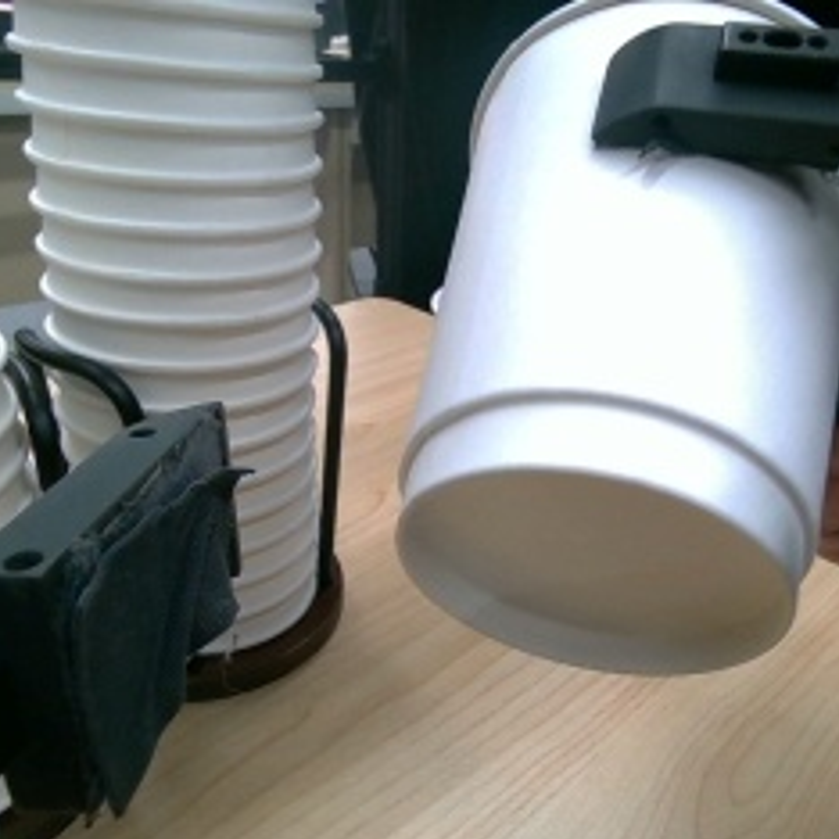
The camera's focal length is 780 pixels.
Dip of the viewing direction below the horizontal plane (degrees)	28
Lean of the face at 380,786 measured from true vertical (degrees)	90
